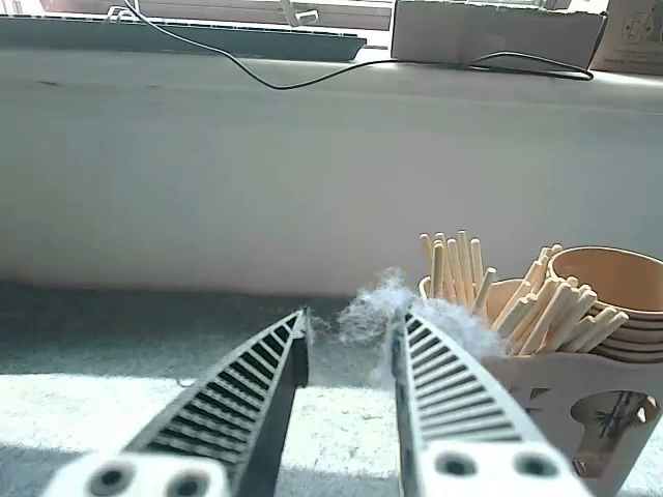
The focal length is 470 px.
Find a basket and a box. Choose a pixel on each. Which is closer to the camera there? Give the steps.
Basket: at (580, 413), depth ≈ 26.4 cm
Box: at (498, 31), depth ≈ 41.4 cm
Depths: 26.4 < 41.4
Answer: basket
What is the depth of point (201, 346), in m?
0.478
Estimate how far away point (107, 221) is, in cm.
53.6
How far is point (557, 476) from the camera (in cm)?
7.3
